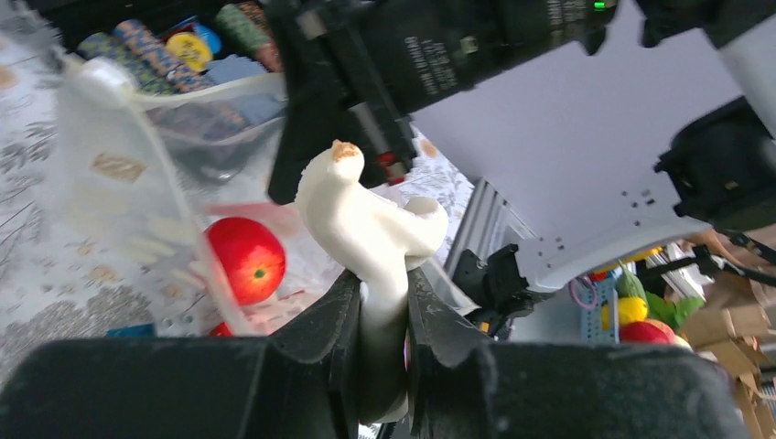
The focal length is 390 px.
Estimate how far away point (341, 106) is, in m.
0.187
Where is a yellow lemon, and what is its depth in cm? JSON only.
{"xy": [631, 305], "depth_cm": 74.1}
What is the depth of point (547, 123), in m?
0.713
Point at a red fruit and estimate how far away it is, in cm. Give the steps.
Position in the image: (246, 246)
Opposite edges: (233, 216), (269, 295)
Size in the image = √((269 - 233)² + (295 - 216)²) = 87 px
True size ≈ 7.6 cm
Distance from the camera = focal length × true size / size in the image = 390 × 7.6 / 87 = 34.1 cm
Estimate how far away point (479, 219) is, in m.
0.754
